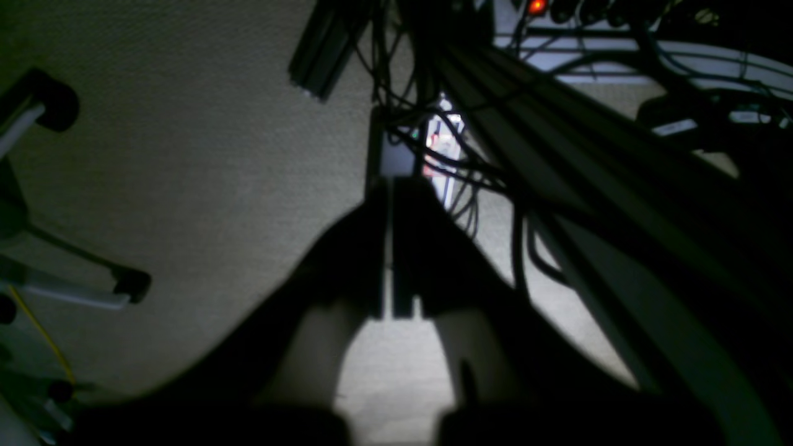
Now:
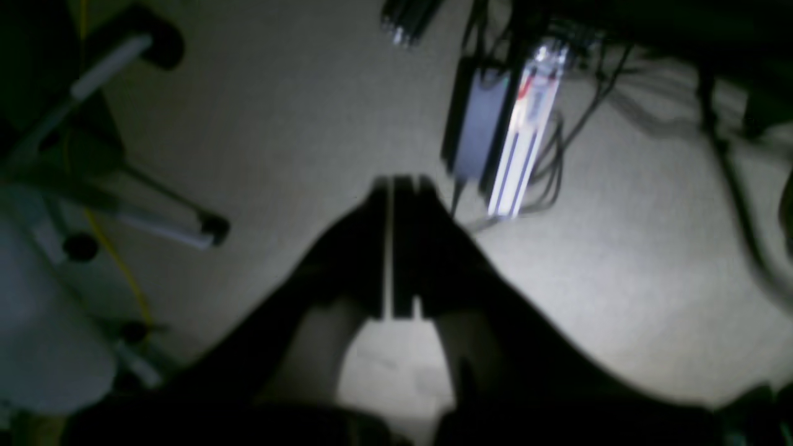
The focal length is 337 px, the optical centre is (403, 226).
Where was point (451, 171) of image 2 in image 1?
hidden
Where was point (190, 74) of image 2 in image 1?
[89, 132]
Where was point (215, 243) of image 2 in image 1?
[133, 300]
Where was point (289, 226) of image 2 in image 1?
[216, 275]
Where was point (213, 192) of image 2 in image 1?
[128, 247]
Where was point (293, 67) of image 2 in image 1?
[202, 125]
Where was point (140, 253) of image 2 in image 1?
[51, 313]
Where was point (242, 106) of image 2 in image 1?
[151, 163]
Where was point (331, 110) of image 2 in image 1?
[248, 164]
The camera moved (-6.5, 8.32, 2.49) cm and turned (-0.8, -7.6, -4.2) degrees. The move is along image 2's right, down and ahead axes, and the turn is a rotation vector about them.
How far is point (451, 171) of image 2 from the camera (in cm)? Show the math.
Same point in image 1: hidden, so can't triangulate
Depth by eye: about 65.1 cm
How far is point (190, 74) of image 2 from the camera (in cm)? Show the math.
Same point in image 1: (89, 132)
Lens distortion: small
Corrected for the turn = (89, 132) rotated by (0.8, 7.6, 4.2) degrees = (169, 118)
Disparity in y = 118 - 74 = 44 px
Pixels from centre = 118 - 226 = -108 px
Depth = (focal length * move down - pixels from centre * move ahead) / disparity = (337 * 8.32 - (-108) * 2.49) / 44 = (2803.84 - (-268.92)) / 44 = 3072.76 / 44 = 69.8 cm
